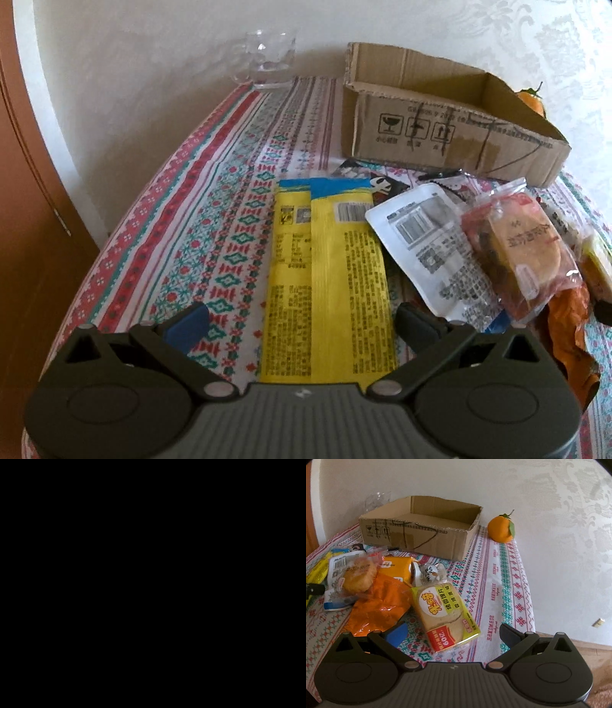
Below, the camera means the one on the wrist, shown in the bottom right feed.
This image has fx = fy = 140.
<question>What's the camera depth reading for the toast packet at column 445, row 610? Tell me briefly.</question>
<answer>Estimated at 15.9 cm.</answer>
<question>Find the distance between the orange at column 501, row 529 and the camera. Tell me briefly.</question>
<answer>Looks like 35.6 cm.</answer>
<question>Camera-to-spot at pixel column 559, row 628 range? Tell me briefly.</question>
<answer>It's 69.5 cm away.</answer>
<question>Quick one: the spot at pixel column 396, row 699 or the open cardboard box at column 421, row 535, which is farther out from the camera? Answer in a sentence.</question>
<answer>It would be the open cardboard box at column 421, row 535.</answer>
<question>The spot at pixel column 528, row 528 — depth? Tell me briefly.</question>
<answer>41.4 cm from the camera.</answer>
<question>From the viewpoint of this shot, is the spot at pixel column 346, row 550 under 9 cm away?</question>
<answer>no</answer>
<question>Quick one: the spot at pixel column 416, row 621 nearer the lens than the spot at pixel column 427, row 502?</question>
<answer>yes</answer>
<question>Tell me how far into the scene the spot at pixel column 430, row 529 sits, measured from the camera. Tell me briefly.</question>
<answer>Approximately 22.7 cm.</answer>
